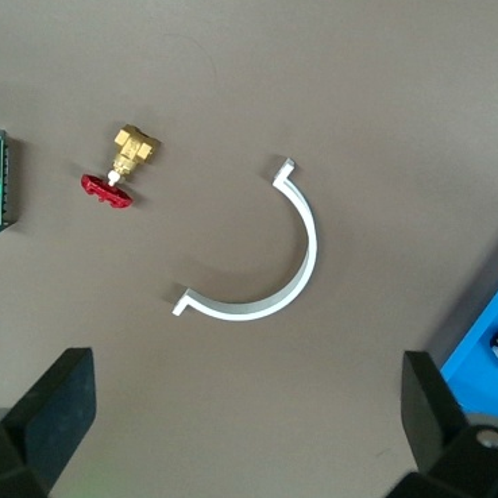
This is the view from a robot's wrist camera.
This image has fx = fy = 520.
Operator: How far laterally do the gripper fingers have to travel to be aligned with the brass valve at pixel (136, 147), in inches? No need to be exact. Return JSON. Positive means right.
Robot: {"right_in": -5}
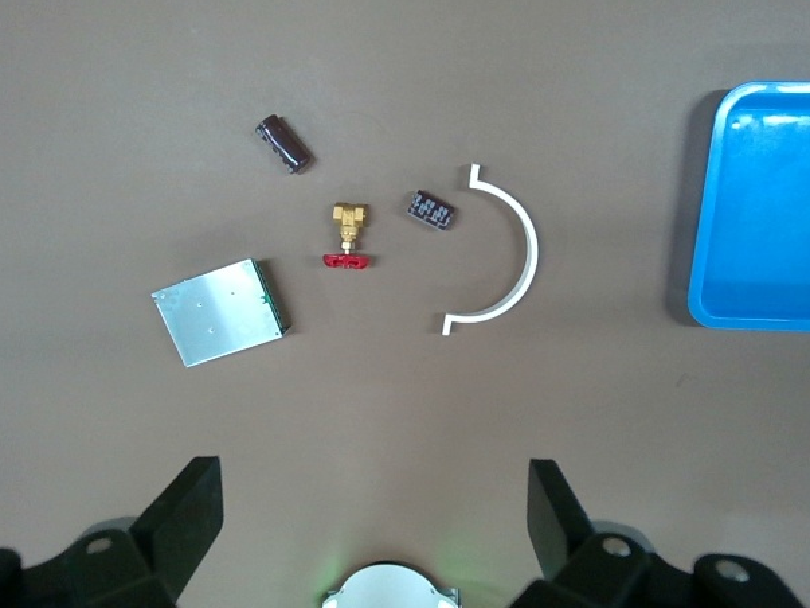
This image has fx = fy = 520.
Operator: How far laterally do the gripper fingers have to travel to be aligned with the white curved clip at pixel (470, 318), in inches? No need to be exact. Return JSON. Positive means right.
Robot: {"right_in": 3}
